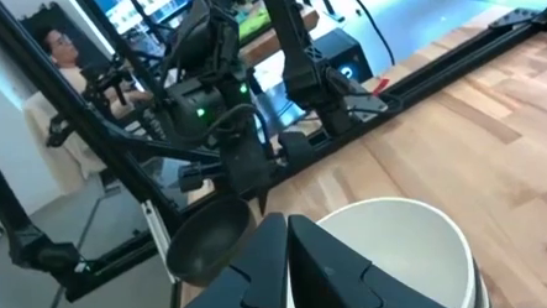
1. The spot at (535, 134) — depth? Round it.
About 52 centimetres.
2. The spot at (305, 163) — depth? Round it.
About 74 centimetres.
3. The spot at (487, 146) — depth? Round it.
About 55 centimetres.
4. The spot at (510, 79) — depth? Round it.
About 64 centimetres.
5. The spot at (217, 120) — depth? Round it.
About 47 centimetres.
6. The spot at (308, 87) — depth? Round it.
About 67 centimetres.
